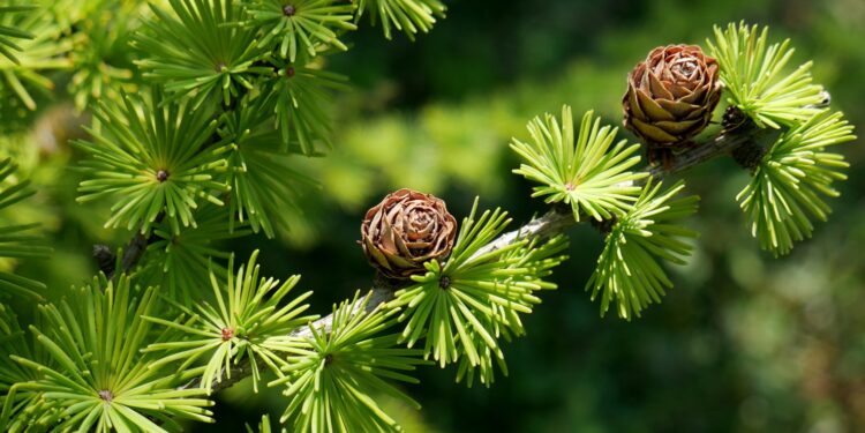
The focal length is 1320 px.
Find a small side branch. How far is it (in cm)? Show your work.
Pixel: (541, 228)
Edge pixels: (186, 385), (772, 131)
Size in pixels = sqrt((772 - 186)**2 + (385 - 131)**2) = 639 px
Actual size ~ 15.6 cm
Depth = focal length * actual size / size in pixels = 1320 * 15.6 / 639 = 32.2 cm
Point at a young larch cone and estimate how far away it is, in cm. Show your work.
Pixel: (671, 96)
Edge pixels: (644, 140), (699, 47)
Size in pixels = sqrt((699 - 644)**2 + (140 - 47)**2) = 108 px
Actual size ~ 2.6 cm
Depth = focal length * actual size / size in pixels = 1320 * 2.6 / 108 = 31.8 cm
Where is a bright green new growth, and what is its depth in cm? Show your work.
Pixel: (475, 295)
Edge pixels: (425, 355), (558, 237)
Size in pixels = sqrt((558 - 425)**2 + (355 - 237)**2) = 178 px
Actual size ~ 4.2 cm
Depth = focal length * actual size / size in pixels = 1320 * 4.2 / 178 = 31.1 cm
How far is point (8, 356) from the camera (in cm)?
31.2
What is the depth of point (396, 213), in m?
0.31
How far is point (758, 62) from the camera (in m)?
0.33
